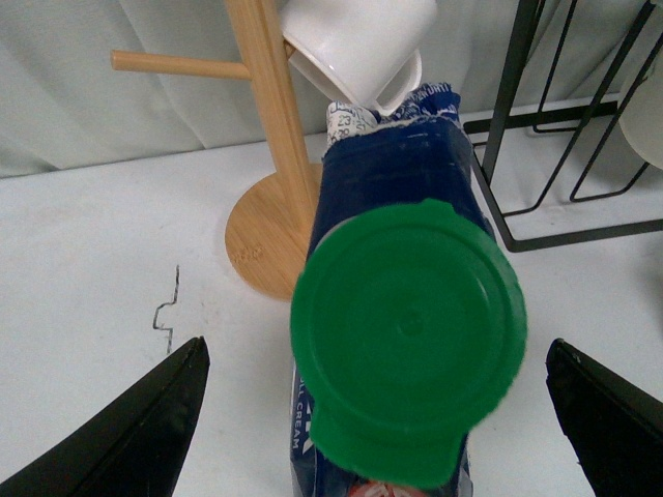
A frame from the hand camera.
The estimated depth of the spot at pixel 16,373 from the camera is 11 inches.
From the camera, the spot at pixel 93,164 is more distant than the spot at pixel 231,393 by 5 inches.
The image puts the spot at pixel 369,89 at a depth of 8 inches.
Relative to the camera, the spot at pixel 275,263 sits at a depth of 11 inches.
Weighing the spot at pixel 203,216 against the spot at pixel 602,367 for camera distance, the nearer is the spot at pixel 602,367.
From the spot at pixel 93,164 to the spot at pixel 369,89 it is 12 inches.
